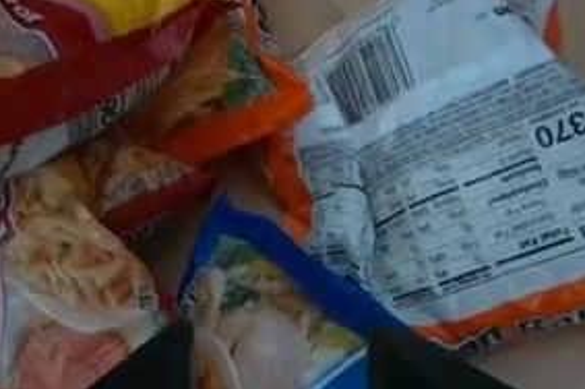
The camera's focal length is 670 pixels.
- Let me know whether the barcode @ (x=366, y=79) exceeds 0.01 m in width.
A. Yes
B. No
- A
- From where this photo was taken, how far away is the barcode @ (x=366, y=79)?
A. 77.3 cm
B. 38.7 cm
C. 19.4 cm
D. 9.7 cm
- C
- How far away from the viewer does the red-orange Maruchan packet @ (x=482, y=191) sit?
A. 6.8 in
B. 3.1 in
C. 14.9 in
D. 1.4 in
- A
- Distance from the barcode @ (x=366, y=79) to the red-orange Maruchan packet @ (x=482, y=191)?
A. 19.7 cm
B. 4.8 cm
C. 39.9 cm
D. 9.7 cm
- B
